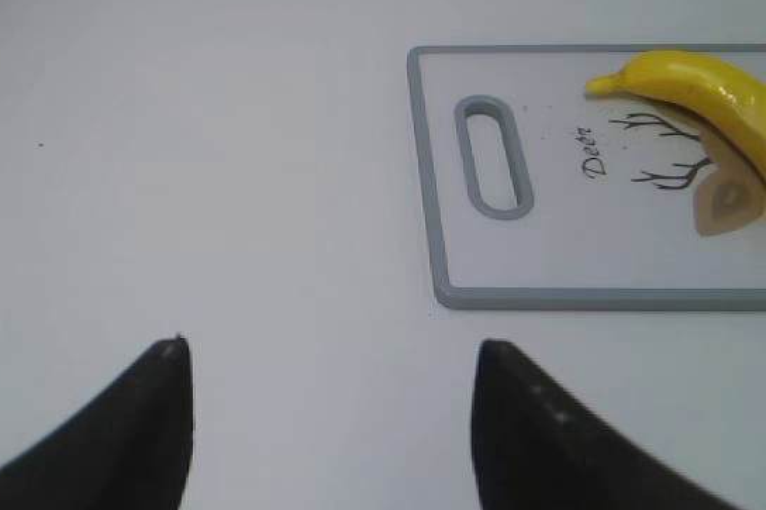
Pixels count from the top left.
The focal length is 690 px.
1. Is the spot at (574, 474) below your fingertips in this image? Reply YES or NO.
YES
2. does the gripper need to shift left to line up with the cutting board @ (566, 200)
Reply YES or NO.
NO
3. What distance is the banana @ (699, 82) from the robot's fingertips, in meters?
0.433 meters
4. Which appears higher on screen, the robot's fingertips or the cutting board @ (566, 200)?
the cutting board @ (566, 200)
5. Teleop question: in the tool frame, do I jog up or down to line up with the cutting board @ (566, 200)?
down
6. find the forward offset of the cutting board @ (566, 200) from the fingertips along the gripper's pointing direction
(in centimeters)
30.5 centimeters
